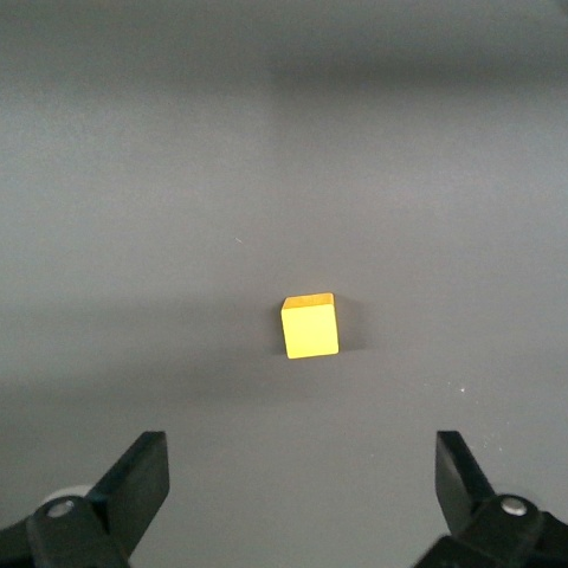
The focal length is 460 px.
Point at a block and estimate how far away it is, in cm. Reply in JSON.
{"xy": [310, 326], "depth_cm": 43.7}
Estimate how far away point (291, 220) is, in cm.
46.6
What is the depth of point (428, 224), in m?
0.466
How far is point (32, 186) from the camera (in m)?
0.460
